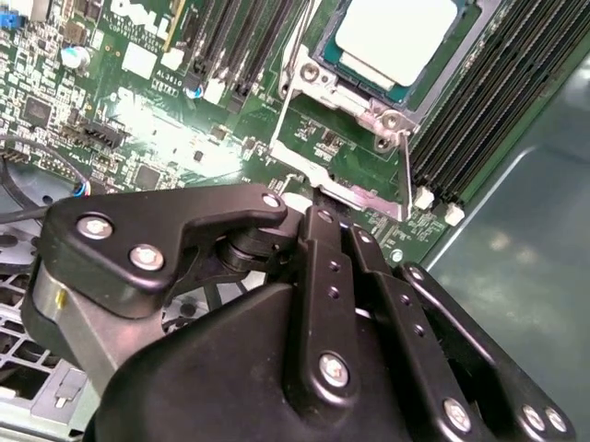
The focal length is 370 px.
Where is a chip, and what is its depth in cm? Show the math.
Pixel: (38, 110)
Endpoints: (33, 125), (40, 101)
Size in pixels = sqrt((40 - 33)**2 + (125 - 101)**2) = 25 px
Actual size ~ 1.3 cm
Depth = focal length * actual size / size in pixels = 370 * 1.3 / 25 = 19.2 cm
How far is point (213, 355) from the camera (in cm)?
6.3
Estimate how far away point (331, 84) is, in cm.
17.1
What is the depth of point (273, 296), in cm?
8.4
